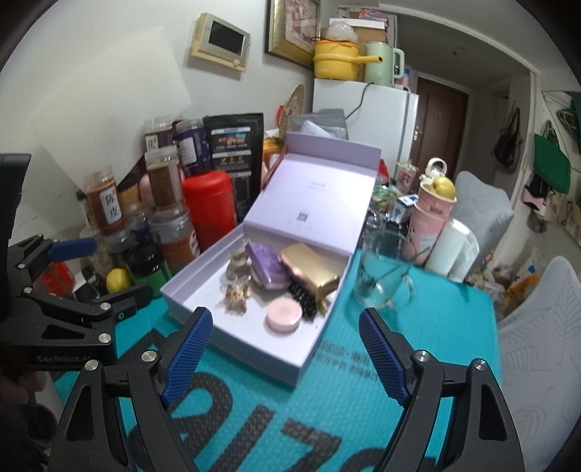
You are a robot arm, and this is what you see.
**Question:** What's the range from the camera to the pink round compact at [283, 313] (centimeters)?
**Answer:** about 30.7 cm

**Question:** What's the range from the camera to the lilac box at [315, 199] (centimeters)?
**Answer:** about 43.5 cm

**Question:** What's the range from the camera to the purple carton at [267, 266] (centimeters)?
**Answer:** about 35.2 cm

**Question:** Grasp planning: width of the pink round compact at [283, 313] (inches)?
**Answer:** about 1.9 in

